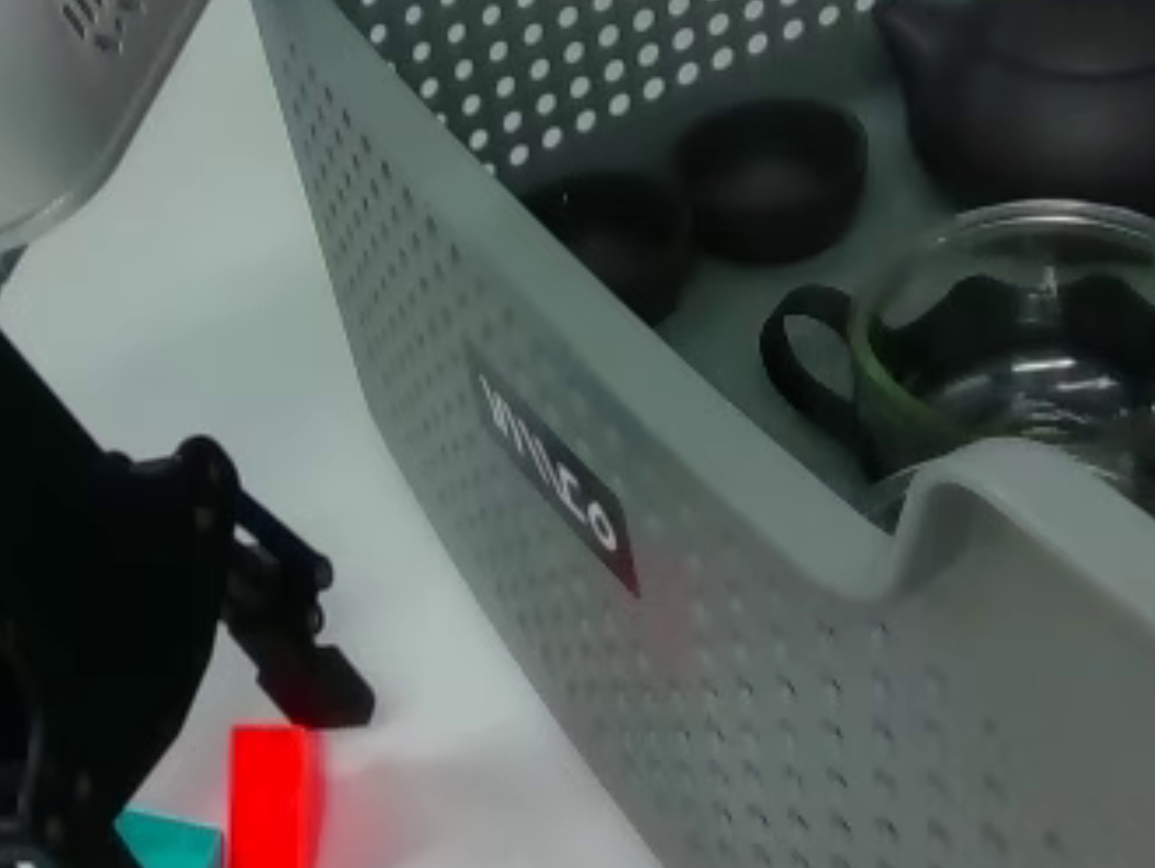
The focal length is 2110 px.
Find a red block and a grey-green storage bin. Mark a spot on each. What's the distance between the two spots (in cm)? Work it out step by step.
Red block: pixel (264, 803), depth ≈ 41.2 cm
Grey-green storage bin: pixel (729, 670), depth ≈ 30.9 cm
Gap in the image plane ≈ 8.1 cm
Depth gap = 41.2 − 30.9 = 10.3 cm
Straight-line distance = √(gap in the image plane² + depth gap²) = √(8.1² + 10.3²) = 13.1 cm
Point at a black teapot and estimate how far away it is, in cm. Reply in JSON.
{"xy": [1114, 40], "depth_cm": 48.7}
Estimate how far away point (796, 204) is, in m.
0.508
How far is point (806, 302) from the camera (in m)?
0.462
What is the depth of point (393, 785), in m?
0.429
